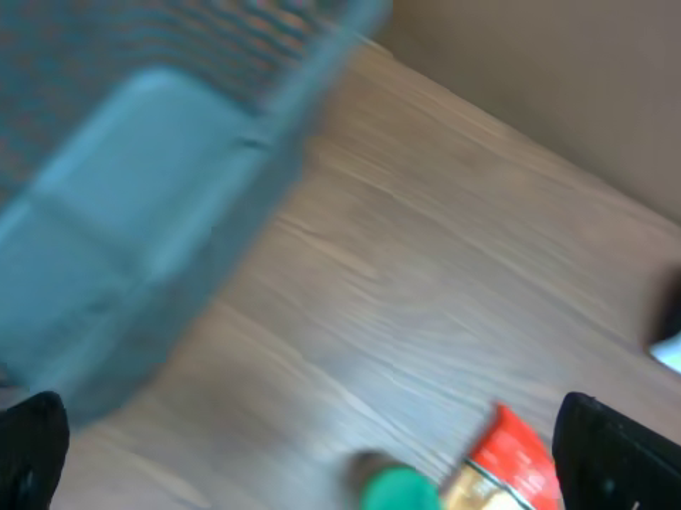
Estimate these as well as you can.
<question>Advance the TCP 40 centimetres along its approach direction: would it remain short of the green lid located at (402,489)? (Y/N)</question>
<answer>N</answer>
<question>Relative to the hand, does the green lid located at (402,489) fall on the left or right?</question>
<answer>Right</answer>
<question>How far up or down in the gripper frame must the TCP shift to be aligned with the green lid located at (402,489)? No need to be exact.</question>
<answer>Down by 26 centimetres</answer>
